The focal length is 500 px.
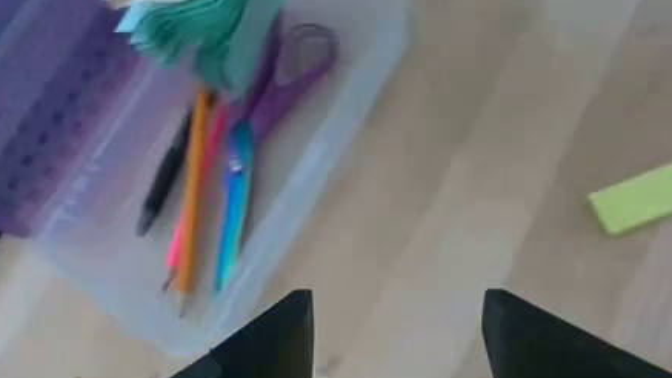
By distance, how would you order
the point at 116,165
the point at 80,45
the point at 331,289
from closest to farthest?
the point at 331,289 < the point at 116,165 < the point at 80,45

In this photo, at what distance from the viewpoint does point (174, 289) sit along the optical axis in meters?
0.26

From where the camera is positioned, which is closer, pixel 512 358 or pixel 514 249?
pixel 512 358

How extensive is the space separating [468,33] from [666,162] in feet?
0.39

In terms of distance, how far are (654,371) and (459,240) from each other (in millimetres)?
165

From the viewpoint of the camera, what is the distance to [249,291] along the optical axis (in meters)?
0.23

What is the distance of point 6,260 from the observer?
0.33 meters

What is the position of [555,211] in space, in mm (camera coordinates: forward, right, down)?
(219, 99, 10)

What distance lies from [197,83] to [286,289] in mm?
137

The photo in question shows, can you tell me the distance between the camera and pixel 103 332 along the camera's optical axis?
0.28 m

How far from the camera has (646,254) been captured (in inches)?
7.87

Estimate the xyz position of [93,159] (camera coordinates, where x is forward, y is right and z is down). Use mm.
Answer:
(285, -136, -16)

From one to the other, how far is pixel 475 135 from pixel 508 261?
66mm

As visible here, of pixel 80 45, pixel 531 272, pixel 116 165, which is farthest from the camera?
pixel 80 45

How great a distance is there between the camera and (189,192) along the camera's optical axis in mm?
274

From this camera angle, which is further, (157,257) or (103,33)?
(103,33)

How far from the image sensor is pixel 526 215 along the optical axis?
22.3 centimetres

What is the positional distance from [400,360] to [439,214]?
7.1cm

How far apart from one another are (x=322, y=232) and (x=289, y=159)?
0.154ft

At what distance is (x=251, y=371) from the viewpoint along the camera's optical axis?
2.68 inches

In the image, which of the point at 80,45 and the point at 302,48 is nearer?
the point at 302,48

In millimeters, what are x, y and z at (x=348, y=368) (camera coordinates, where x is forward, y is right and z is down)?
(223, 6, 82)

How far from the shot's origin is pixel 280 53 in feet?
0.96
